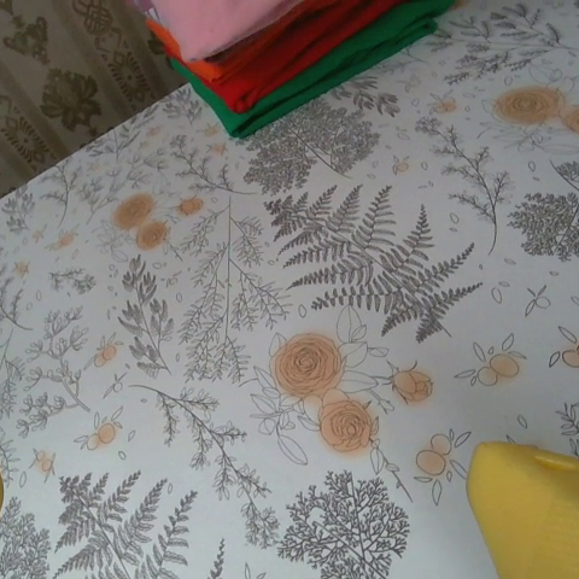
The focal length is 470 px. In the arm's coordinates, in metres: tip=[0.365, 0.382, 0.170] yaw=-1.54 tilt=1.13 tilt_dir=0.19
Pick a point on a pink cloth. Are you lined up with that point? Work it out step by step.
Pink cloth: at (205, 27)
Spot straight below the gripper: (343, 570)
Gap right in the image ≈ -0.026 m
Gap up in the image ≈ 0.300 m
Image right, in the arm's axes = (cos(yaw), sin(yaw)) = (cos(-1.54), sin(-1.54)) = (0.031, -1.000)
Image up, in the arm's axes = (-sin(yaw), cos(yaw)) = (1.000, 0.031)
Move = gap right × image right + gap up × image up = -0.026 × (0.031, -1.000) + 0.300 × (1.000, 0.031) = (0.299, 0.035) m
New position = tip + move = (0.365, 0.382) + (0.299, 0.035) = (0.664, 0.417) m
Length of the move = √(0.299² + 0.035²) = 0.301 m
Lined up (within 0.02 m)? 0.301 ≥ 0.02, so no
